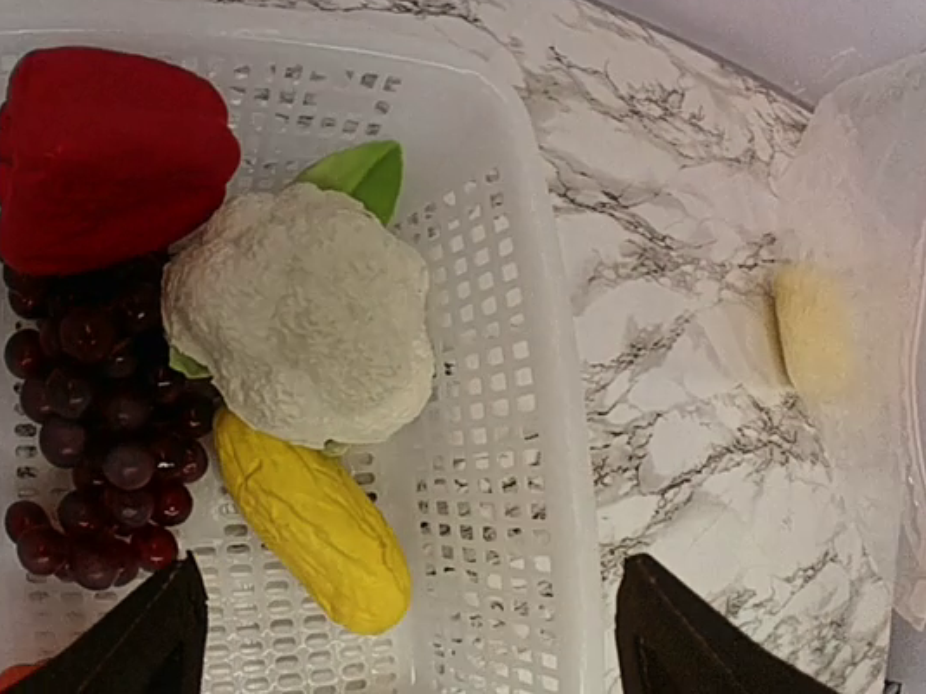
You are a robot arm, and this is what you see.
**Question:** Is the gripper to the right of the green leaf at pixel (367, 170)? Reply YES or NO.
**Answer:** YES

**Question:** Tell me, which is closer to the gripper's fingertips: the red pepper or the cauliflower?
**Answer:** the cauliflower

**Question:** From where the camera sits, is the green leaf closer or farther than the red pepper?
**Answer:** farther

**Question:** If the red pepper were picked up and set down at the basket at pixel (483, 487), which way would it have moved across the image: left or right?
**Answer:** right

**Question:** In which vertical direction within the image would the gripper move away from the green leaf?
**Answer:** down

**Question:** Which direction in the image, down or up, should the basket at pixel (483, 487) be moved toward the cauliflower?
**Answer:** up

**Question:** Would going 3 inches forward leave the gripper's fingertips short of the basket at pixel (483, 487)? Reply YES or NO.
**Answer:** YES

